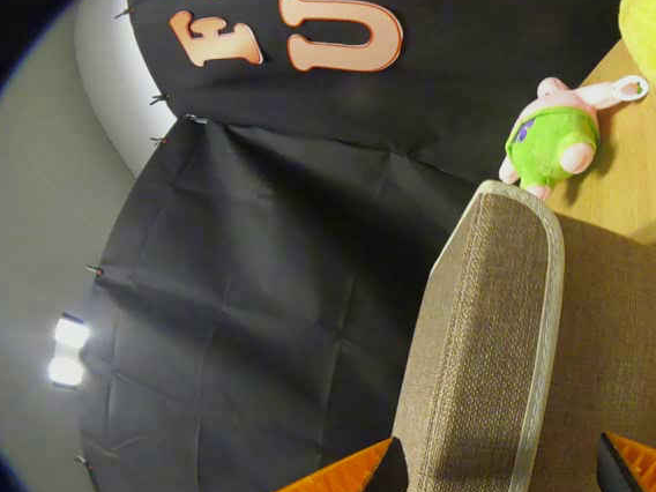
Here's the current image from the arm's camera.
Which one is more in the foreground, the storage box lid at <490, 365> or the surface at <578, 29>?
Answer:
the storage box lid at <490, 365>
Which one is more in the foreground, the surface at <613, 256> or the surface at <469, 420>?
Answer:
the surface at <469, 420>
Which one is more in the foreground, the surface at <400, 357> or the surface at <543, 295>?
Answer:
the surface at <543, 295>
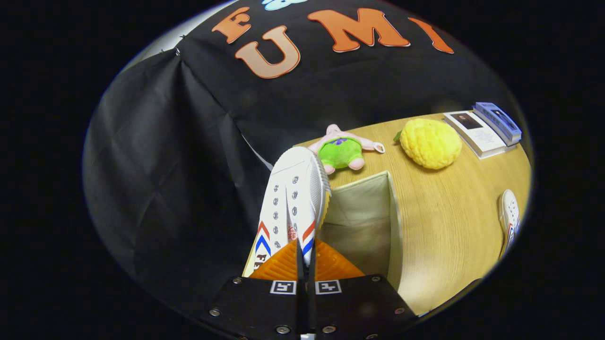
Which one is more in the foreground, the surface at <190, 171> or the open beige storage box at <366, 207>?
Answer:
the open beige storage box at <366, 207>
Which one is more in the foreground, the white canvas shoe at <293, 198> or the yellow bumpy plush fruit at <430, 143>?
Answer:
the white canvas shoe
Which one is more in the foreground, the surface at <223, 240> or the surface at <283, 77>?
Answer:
the surface at <283, 77>
